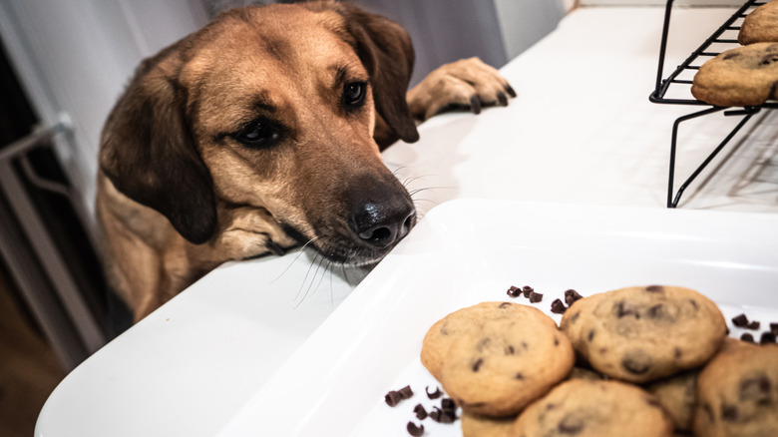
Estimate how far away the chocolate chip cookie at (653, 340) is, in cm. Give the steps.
Opposite edges: (576, 351), (720, 310)
True size ≈ 7.2 cm
Apparent size = √((720 − 576)² + (351 − 310)²) = 150 px
Focal length ≈ 830 px
Distance = focal length × true size ÷ apparent size = 830 × 7.2 ÷ 150 = 39.8 cm
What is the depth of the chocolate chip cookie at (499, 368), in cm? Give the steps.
Opposite edges: (449, 396), (555, 323)
True size ≈ 6.3 cm
Apparent size = √((555 − 449)² + (396 − 323)²) = 129 px
Distance = focal length × true size ÷ apparent size = 830 × 6.3 ÷ 129 = 40.5 cm
